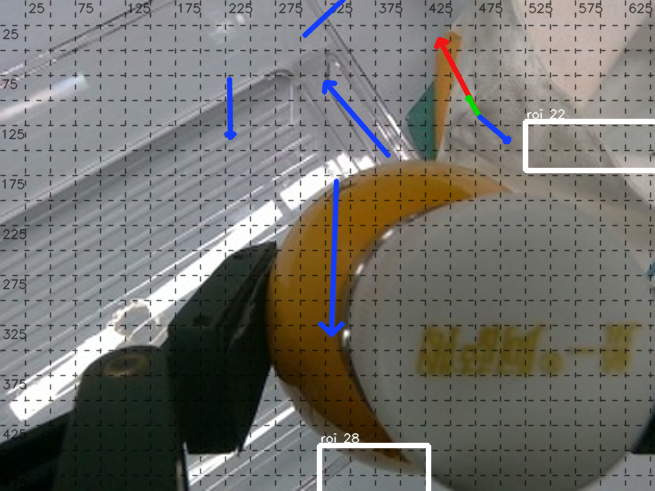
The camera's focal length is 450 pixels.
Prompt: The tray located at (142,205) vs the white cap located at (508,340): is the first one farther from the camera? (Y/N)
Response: Y

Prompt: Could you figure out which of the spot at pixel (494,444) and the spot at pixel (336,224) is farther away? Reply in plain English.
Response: For the spot at pixel (494,444) versus the spot at pixel (336,224), the deeper object is the spot at pixel (336,224).

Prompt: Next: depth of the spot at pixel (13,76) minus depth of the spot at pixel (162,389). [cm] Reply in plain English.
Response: From the camera, the spot at pixel (13,76) is more distant than the spot at pixel (162,389) by 16.0 cm.

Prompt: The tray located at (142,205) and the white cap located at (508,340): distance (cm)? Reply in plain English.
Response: The real-world distance between the tray located at (142,205) and the white cap located at (508,340) is approximately 20.4 cm.

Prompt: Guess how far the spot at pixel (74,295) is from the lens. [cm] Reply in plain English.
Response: The spot at pixel (74,295) lies at roughly 21.4 cm from the camera.

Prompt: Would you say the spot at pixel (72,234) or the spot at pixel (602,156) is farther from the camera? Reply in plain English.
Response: Depth comparison of the spot at pixel (72,234) and the spot at pixel (602,156): the farther is the spot at pixel (72,234).

